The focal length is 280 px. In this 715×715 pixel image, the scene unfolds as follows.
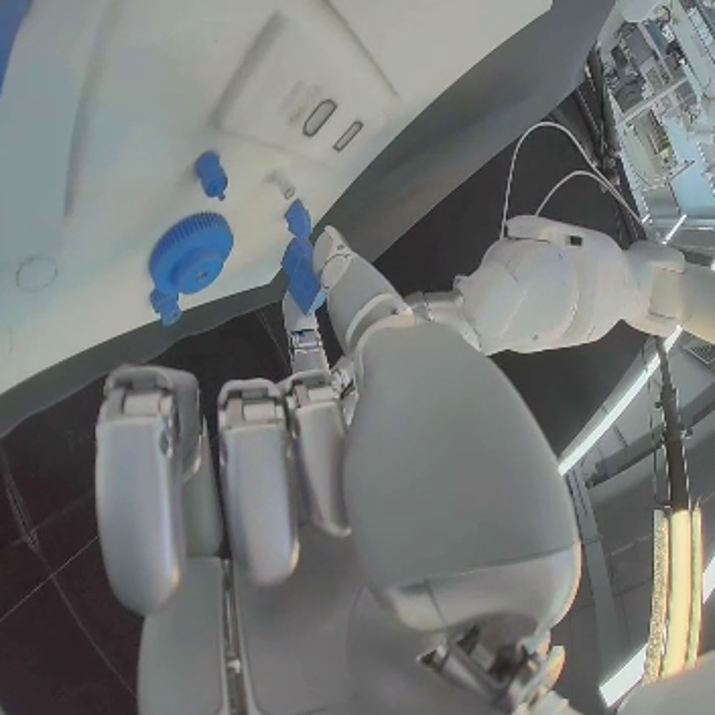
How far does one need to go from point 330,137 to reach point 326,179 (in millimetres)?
62

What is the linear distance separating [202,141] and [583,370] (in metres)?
1.402

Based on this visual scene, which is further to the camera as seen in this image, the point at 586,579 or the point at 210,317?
the point at 586,579

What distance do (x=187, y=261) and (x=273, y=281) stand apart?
8.26 inches

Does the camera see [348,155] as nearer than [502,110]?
Yes

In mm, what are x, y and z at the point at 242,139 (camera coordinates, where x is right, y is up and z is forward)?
(-64, 95, 125)

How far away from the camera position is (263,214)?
0.671ft

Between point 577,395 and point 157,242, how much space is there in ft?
4.691

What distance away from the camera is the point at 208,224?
0.501 feet

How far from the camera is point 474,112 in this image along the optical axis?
260mm

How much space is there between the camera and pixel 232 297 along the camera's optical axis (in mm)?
306

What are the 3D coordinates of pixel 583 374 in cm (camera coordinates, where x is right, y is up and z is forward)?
(102.0, -6.7, 97.8)

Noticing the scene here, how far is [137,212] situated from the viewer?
0.110m

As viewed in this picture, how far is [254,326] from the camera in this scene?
930 millimetres

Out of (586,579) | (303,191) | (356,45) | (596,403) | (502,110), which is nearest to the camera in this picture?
(356,45)

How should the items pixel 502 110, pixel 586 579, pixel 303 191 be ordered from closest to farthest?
pixel 303 191, pixel 502 110, pixel 586 579

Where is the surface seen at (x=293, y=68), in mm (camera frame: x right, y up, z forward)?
(-31, 107, 98)

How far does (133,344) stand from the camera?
0.210 meters

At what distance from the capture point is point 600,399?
991mm

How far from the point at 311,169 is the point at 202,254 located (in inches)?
3.89

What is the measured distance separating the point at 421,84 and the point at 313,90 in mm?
99

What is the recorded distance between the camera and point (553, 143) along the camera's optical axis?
1.680ft

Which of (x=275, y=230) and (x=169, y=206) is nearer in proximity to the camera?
(x=169, y=206)
